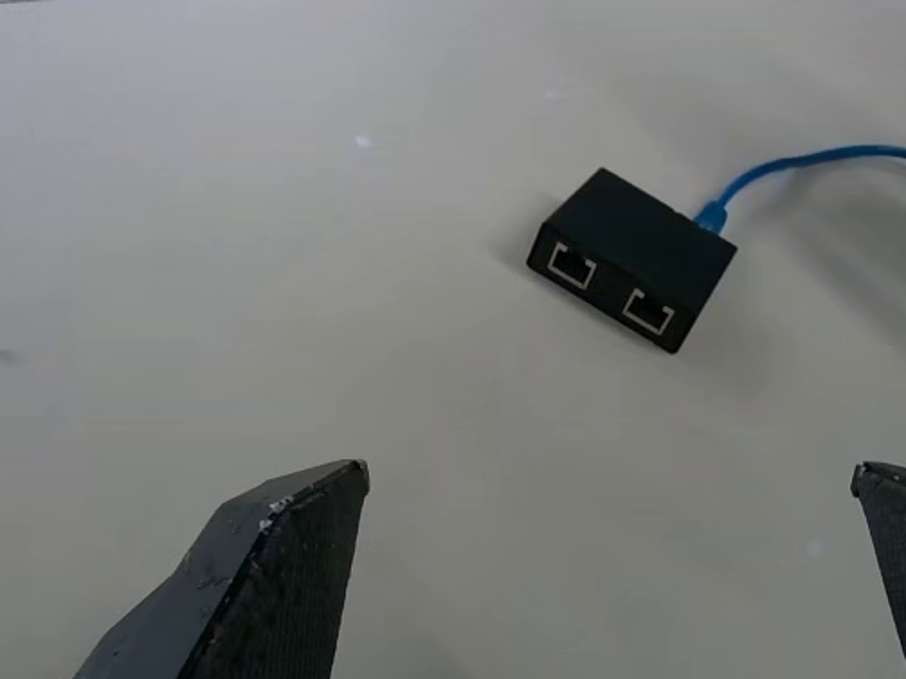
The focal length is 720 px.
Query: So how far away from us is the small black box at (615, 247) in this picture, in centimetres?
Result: About 20.4 centimetres.
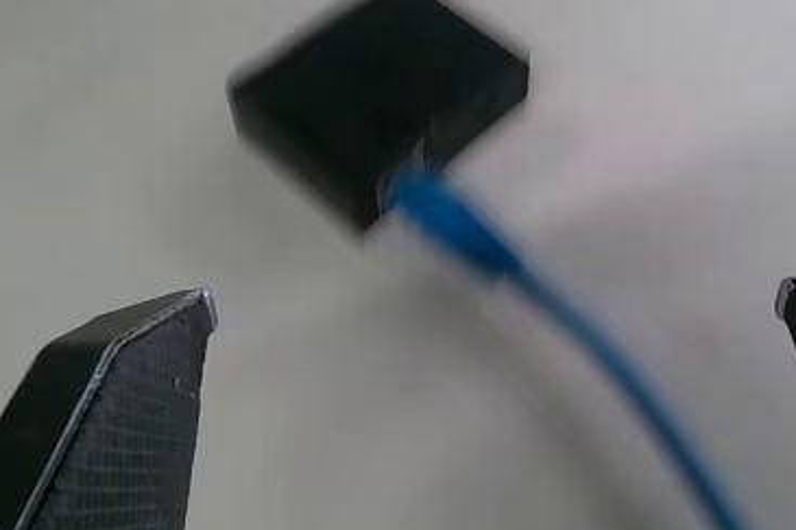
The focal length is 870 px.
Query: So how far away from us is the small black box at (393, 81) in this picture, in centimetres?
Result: About 18.2 centimetres.
